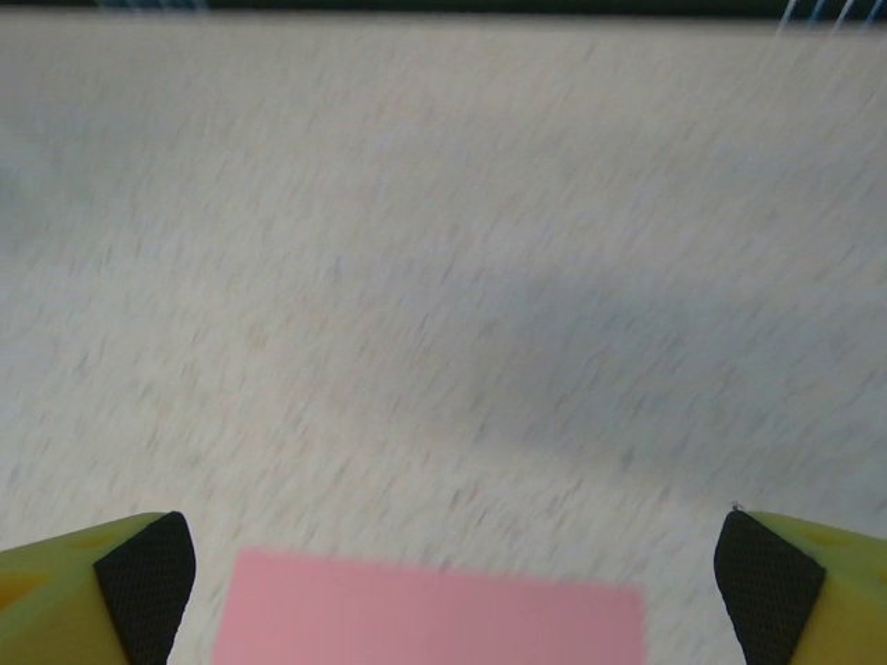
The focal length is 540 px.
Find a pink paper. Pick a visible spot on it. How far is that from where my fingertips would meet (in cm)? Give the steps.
Where the fingertips would meet: at (453, 539), depth ~ 9.3 cm
Pink paper: at (297, 610), depth ~ 25.7 cm
Forward = object depth - fingertip depth = 25.7 - 9.3 = 16.4 cm
Right of the fingertips ~ -7.2 cm
Down from the fingertips ~ 9.5 cm
Straight-line distance = sqrt(forward**2 + right**2 + down**2) = sqrt(16.4**2 + (-7.2)**2 + 9.5**2) = 20.3 cm
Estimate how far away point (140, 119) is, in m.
0.442
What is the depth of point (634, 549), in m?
0.250
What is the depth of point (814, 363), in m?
0.279
